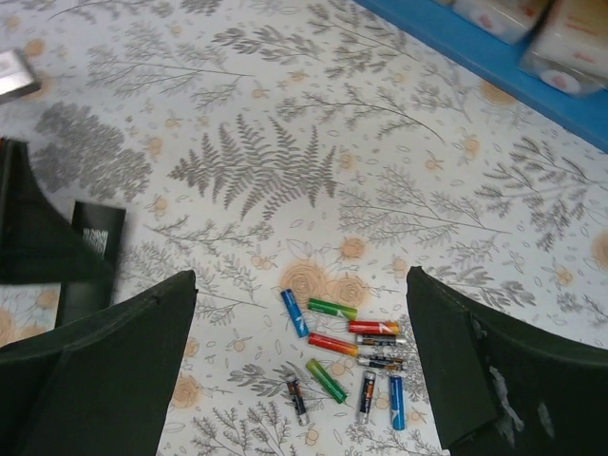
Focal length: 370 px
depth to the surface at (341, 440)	0.319 meters.
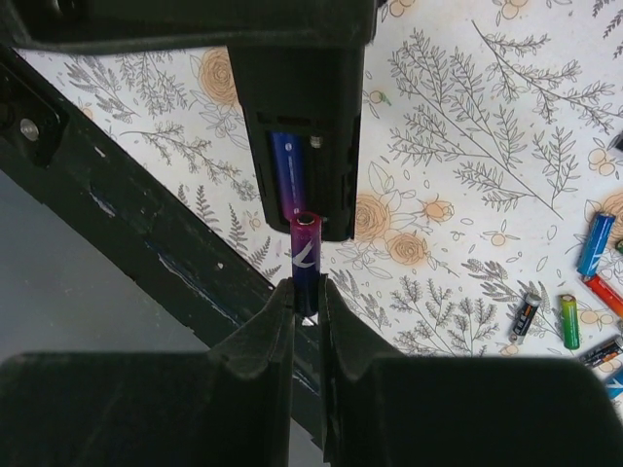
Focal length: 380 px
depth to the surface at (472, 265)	0.284 meters.
